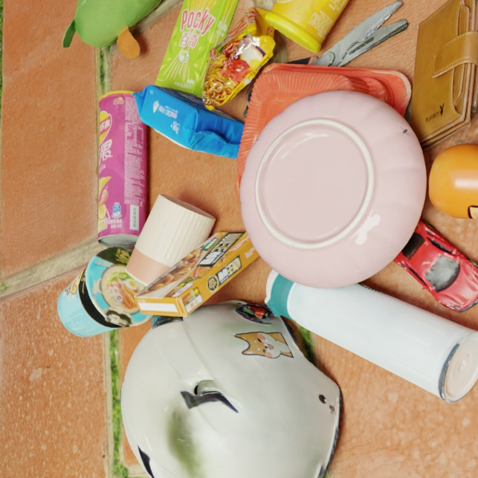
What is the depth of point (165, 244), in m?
0.831
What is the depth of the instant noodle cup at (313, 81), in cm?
72.4
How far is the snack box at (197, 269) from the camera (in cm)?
77.4
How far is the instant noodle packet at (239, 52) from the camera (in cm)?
82.3
